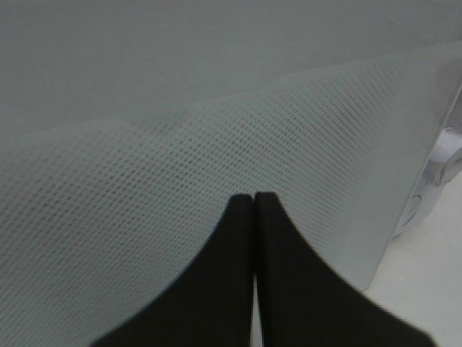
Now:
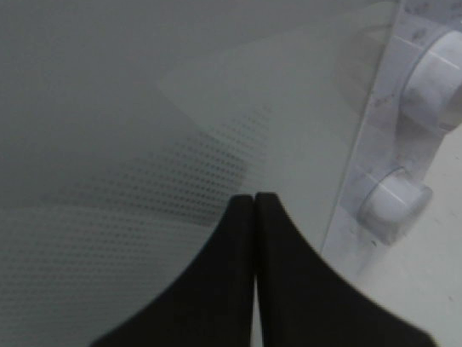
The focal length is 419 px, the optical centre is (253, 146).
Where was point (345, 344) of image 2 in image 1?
on the gripper
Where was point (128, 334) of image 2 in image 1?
on the gripper
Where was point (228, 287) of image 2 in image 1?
on the gripper
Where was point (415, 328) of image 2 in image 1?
on the gripper
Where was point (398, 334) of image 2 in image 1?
on the gripper
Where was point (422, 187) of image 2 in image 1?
out of view
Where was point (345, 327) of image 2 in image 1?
on the gripper
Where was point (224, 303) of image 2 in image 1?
on the gripper
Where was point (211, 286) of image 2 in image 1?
on the gripper
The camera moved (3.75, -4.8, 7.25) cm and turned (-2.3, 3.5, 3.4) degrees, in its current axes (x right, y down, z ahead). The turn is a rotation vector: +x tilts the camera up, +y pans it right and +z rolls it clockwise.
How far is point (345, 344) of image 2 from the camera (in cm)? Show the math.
Same point in image 1: it moves with the camera, so can't triangulate
Depth by eye: about 5.4 cm
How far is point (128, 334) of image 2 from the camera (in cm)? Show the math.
Same point in image 1: it moves with the camera, so can't triangulate
Depth by eye: about 5.8 cm
